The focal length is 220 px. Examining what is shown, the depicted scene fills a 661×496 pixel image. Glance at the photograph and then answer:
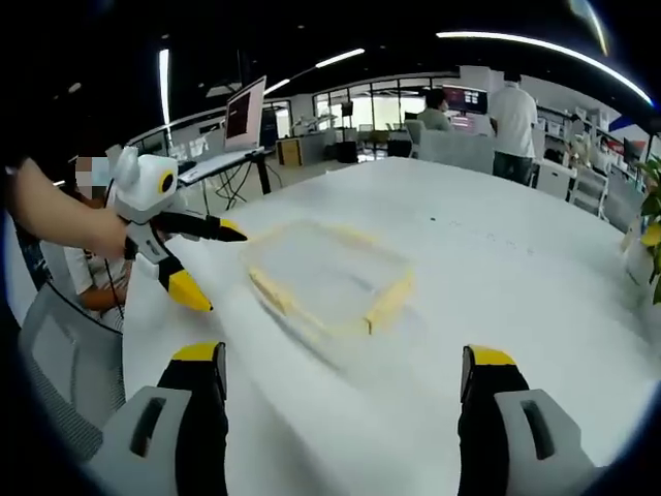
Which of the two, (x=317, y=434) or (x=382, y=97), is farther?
(x=382, y=97)

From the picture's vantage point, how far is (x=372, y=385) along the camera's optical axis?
0.164 m

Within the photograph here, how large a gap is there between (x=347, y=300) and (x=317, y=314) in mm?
40

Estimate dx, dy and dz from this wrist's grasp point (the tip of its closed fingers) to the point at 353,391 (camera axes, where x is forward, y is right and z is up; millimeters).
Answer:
(34, 2, -66)

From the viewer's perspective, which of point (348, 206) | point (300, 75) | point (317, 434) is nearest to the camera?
point (317, 434)

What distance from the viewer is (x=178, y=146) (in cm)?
380.7

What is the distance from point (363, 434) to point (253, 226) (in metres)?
0.444

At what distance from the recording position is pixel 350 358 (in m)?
0.192

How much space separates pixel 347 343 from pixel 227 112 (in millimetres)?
946

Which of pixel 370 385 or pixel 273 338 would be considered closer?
pixel 370 385

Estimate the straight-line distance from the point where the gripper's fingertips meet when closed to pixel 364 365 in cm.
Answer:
7.6

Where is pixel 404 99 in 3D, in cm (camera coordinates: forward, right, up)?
(404.2, 153.1, 352.4)

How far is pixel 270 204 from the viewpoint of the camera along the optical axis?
58.5 cm

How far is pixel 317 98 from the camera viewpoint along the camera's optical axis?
16.802 feet

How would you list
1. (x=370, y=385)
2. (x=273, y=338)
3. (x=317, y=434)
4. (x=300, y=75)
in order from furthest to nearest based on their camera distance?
(x=300, y=75) → (x=273, y=338) → (x=370, y=385) → (x=317, y=434)

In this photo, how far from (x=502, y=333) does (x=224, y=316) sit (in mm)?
333

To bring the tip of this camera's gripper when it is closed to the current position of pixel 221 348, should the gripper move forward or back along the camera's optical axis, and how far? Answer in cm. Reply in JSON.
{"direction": "back", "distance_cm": 3.3}

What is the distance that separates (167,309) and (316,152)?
4772mm

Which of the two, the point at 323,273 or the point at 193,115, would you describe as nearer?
the point at 323,273

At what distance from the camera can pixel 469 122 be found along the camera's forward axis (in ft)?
7.340

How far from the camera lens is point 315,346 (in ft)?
0.676

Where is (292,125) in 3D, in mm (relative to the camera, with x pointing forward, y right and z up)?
(5007, -1201, 3309)

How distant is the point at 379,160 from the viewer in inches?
38.35

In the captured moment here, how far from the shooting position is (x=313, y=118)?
468.1 cm

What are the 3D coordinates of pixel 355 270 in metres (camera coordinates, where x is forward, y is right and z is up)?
(0.304, 0.024, -0.026)

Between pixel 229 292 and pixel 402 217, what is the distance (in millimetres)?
345

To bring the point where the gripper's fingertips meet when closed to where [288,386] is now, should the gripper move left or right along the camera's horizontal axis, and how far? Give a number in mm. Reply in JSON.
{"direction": "left", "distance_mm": 57}
